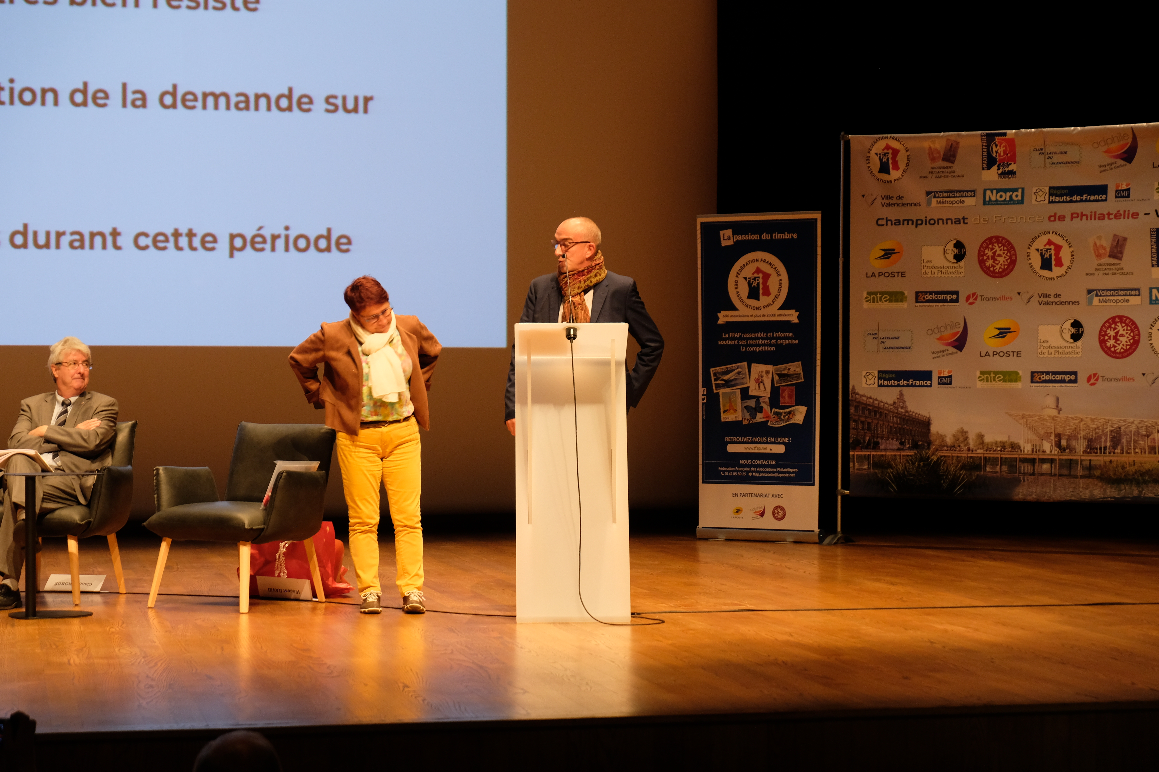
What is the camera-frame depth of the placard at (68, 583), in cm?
1158.0
